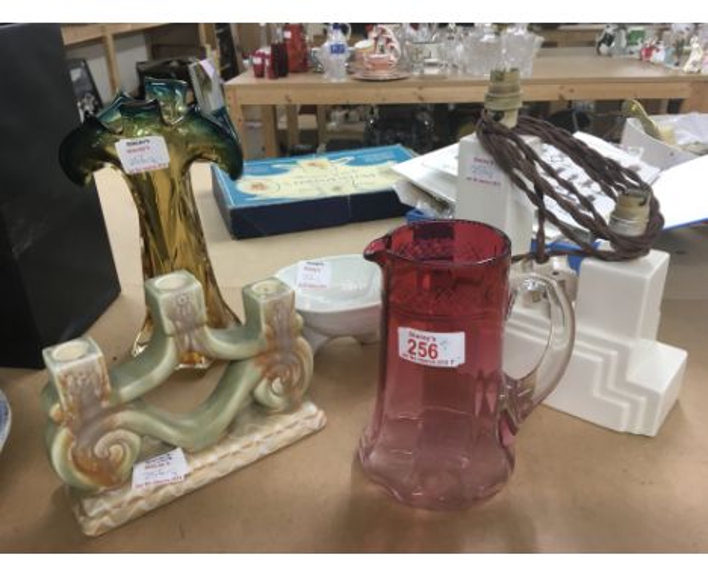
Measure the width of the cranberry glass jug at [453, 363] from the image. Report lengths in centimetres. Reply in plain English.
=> Measured across, the cranberry glass jug at [453, 363] comes to 13.6 centimetres.
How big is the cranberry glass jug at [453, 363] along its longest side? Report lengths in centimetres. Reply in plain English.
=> The longest measurement of the cranberry glass jug at [453, 363] is around 21.7 centimetres.
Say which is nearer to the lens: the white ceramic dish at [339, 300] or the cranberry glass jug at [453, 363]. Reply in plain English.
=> When the white ceramic dish at [339, 300] and the cranberry glass jug at [453, 363] are compared by distance to the camera, the closer is the cranberry glass jug.
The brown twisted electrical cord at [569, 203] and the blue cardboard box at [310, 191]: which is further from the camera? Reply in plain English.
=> Of the brown twisted electrical cord at [569, 203] and the blue cardboard box at [310, 191], the one sitting further away is the blue cardboard box.
